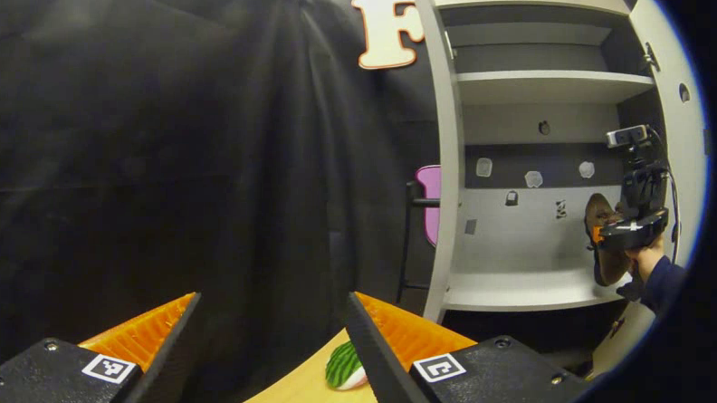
depth of pixel <283, 314>
Answer:
about 30.2 inches
Quick one: depth of pixel <220, 199>?
Answer:
about 21.3 inches
Tell me the distance from the camera to pixel <325, 325>.
Answer:
about 37.5 inches
Please report the distance between the lens and pixel <95, 331>.
Answer:
about 10.5 inches
camera to pixel <500, 154> distance pls
Answer:
about 25.8 inches
Give me the range from the camera to pixel <123, 260>.
Answer:
about 12.8 inches
Is the gap between the camera and pixel <313, 194> smaller than 10 inches? Return a boolean.
Answer:
false
